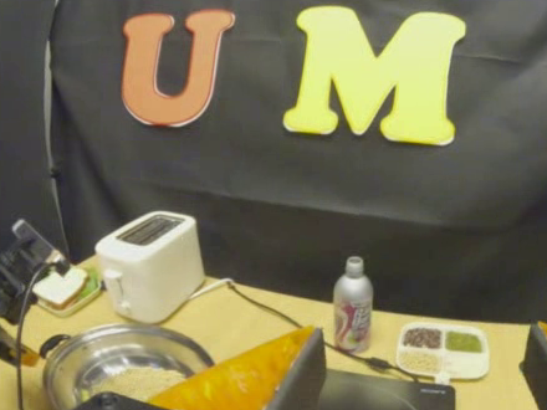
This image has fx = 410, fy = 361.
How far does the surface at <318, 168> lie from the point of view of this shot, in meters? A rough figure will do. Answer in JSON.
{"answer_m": 0.83}
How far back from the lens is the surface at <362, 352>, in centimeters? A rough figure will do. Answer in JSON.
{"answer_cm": 63}
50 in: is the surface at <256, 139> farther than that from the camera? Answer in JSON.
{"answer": false}
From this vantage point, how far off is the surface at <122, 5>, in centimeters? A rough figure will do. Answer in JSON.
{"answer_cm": 94}
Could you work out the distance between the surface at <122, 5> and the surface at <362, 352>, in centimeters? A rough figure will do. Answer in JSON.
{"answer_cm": 111}
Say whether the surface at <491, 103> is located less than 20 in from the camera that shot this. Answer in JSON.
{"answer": false}
